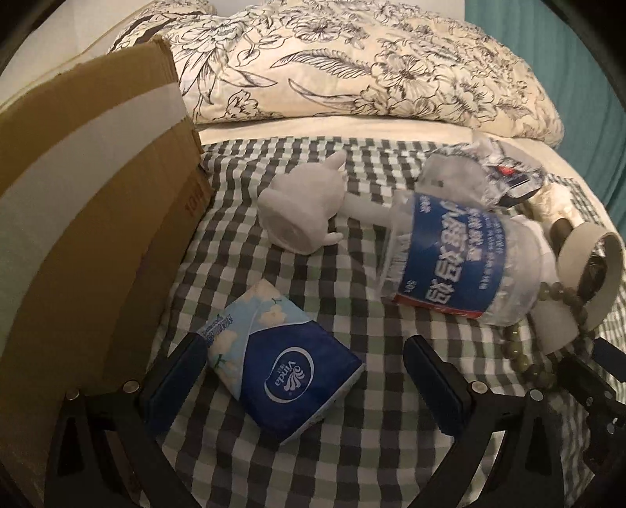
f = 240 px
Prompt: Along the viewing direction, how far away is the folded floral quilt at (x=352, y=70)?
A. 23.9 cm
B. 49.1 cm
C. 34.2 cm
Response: A.

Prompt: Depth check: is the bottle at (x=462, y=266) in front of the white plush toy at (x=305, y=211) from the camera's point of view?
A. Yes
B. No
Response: A.

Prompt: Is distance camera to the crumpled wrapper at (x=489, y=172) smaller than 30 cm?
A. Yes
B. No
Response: A.

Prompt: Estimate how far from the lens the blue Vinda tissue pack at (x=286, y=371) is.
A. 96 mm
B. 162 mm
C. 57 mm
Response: A.

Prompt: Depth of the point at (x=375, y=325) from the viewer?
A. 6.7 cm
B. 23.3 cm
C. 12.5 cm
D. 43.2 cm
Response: C.

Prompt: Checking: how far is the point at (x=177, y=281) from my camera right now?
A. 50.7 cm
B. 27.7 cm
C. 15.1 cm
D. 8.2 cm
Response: C.

